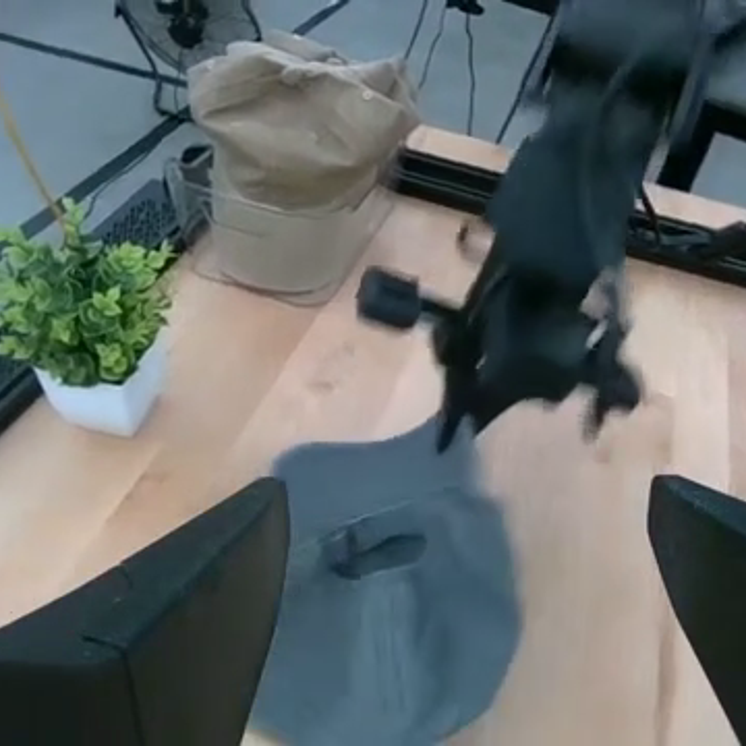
1. Loading items starting from the right side of the image, is the tan hat near (303, 115) loaded before or after the potted plant near (77, 293)?
before
2. To drop the potted plant near (77, 293) out of the shot soonest, which way should the camera pan, left or right?
right
3. Suppose both were swapped for identical balls at the same spots. Which ball would appear tinier, the grey hat near (396, 635) or the tan hat near (303, 115)?
the tan hat
